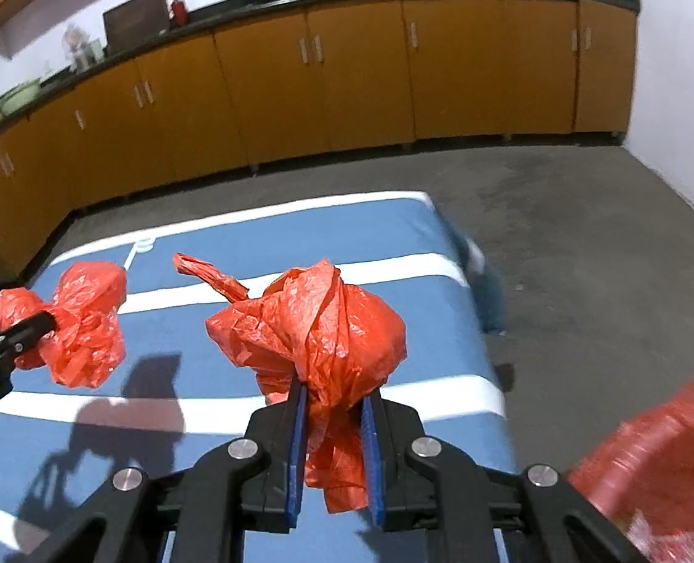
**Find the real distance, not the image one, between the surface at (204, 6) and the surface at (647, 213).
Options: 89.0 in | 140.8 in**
89.0 in

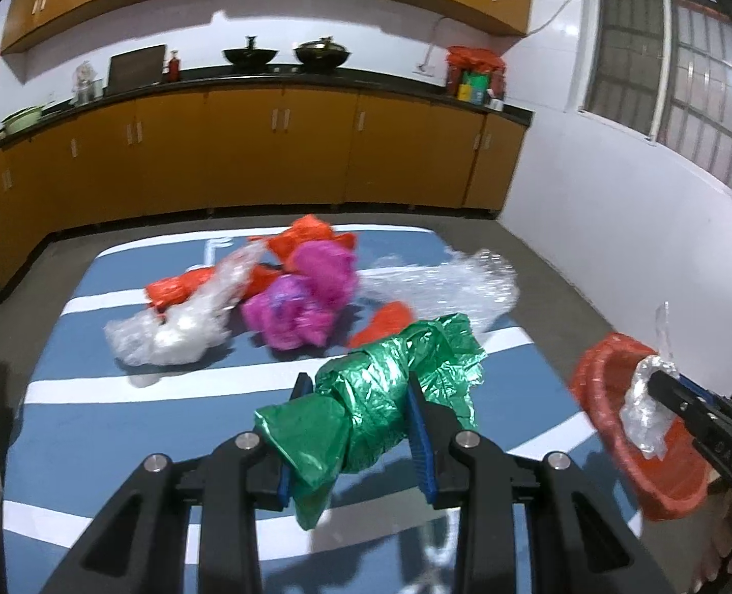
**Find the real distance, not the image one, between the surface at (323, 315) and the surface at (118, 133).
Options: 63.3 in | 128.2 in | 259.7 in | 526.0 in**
63.3 in

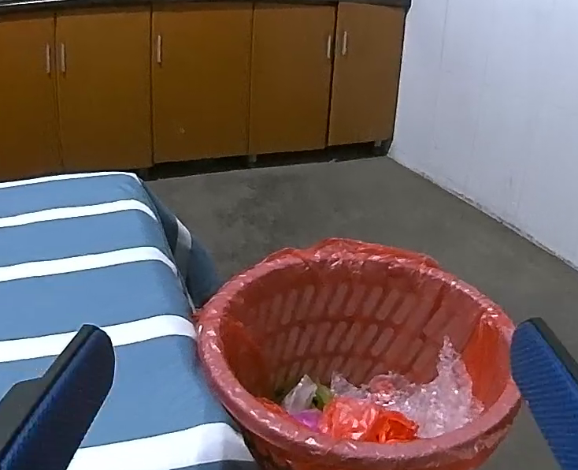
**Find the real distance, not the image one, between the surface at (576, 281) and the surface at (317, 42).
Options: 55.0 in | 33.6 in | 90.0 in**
55.0 in

